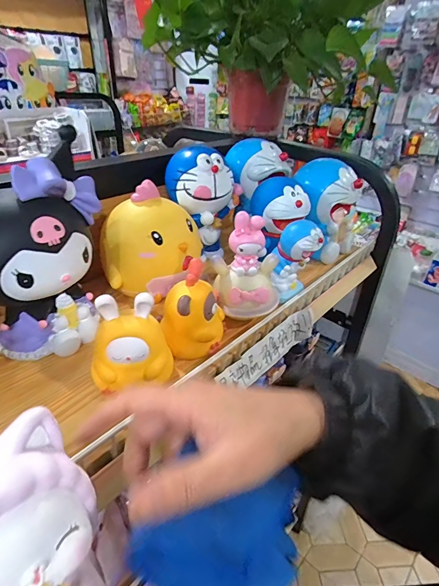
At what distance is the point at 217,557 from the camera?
187mm

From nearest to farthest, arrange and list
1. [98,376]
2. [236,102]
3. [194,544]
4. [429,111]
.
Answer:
[194,544], [98,376], [236,102], [429,111]

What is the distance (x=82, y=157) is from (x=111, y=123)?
0.359m

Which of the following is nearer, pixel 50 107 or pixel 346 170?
pixel 346 170

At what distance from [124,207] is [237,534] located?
0.413 m

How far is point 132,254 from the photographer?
48.0 centimetres

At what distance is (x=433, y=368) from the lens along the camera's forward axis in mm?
1718

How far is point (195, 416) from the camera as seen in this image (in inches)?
8.57

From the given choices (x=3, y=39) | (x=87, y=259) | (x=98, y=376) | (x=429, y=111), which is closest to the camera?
(x=98, y=376)

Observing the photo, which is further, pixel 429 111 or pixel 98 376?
pixel 429 111

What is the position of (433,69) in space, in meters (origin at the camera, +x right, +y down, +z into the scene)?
(1.091, -1.140, 1.798)

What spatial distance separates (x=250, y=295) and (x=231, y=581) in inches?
12.18

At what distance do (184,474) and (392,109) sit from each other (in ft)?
7.837

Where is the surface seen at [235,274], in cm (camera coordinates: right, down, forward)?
(2.2, -2.4, 46.5)

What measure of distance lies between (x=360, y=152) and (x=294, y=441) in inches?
95.54

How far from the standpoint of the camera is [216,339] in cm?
43.0

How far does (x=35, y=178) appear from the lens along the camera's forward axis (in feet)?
1.196

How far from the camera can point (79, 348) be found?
43.5cm

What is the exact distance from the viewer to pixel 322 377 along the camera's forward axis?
0.261 metres

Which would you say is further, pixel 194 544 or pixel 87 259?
pixel 87 259

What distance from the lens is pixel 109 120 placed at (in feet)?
5.826

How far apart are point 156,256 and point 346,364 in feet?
0.988

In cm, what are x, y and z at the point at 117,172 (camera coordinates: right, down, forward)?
(-20.6, -24.3, 71.8)
